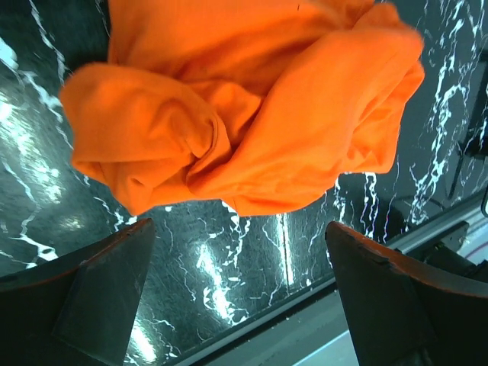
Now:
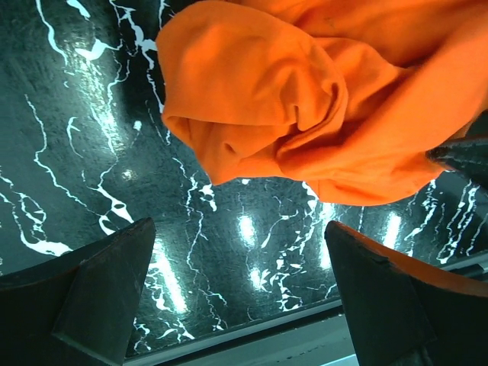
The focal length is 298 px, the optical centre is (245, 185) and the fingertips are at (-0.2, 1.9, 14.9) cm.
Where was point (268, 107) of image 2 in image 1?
[164, 142]
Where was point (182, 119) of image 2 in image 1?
[92, 162]
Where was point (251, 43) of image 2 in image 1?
[136, 94]
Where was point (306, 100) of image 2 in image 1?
[192, 132]
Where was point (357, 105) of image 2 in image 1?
[238, 130]
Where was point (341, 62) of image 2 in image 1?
[216, 100]
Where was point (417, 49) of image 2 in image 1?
[272, 81]
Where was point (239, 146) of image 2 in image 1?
[145, 178]
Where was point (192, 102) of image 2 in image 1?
[96, 147]
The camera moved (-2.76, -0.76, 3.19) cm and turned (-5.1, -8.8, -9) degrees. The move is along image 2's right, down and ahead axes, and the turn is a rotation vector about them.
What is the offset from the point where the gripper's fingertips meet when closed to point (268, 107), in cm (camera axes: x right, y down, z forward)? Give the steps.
Same point in image 1: (164, 142)
Lens distortion: small
Without the rotation = (164, 142) rotated by (5.1, 8.8, 9) degrees = (220, 108)
Parallax in x = 220 - 268 = -48 px
Pixels from centre = 220 - 245 = -25 px
Depth = (focal length × move right - pixels from centre × move ahead) / parallax = (298 × (-2.76) - (-25) × 3.19) / (-48) = (-822.48 - (-79.75)) / (-48) = -742.73 / (-48) = 15.5 cm
Right of the camera = (x - centre x) × depth / focal length = (268 - 245) × 15.5 / 298 = 1.2 cm
Down from the camera = (y - centre y) × depth / focal length = (107 - 185) × 15.5 / 298 = -4.1 cm
Offset = (right, down, depth) - fingertips = (1.2, -4.1, 15.5) - (-0.2, 1.9, 14.9) = (1.4, -6.0, 0.6) cm
Is that point where the fingertips would close? no
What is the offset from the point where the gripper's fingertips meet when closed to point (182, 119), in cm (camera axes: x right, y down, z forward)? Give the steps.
Same point in image 1: (92, 162)
Lens distortion: small
Without the rotation = (92, 162) rotated by (5.1, 8.8, 9) degrees = (151, 118)
Parallax in x = 151 - 182 = -31 px
Pixels from centre = 151 - 245 = -94 px
Depth = (focal length × move right - pixels from centre × move ahead) / parallax = (298 × (-2.76) - (-94) × 3.19) / (-31) = (-822.48 - (-299.86)) / (-31) = -522.62 / (-31) = 16.9 cm
Right of the camera = (x - centre x) × depth / focal length = (182 - 245) × 16.9 / 298 = -3.6 cm
Down from the camera = (y - centre y) × depth / focal length = (119 - 185) × 16.9 / 298 = -3.7 cm
Offset = (right, down, depth) - fingertips = (-3.6, -3.7, 16.9) - (-0.2, 1.9, 14.9) = (-3.4, -5.6, 2.0) cm
Is that point where the fingertips would close? no
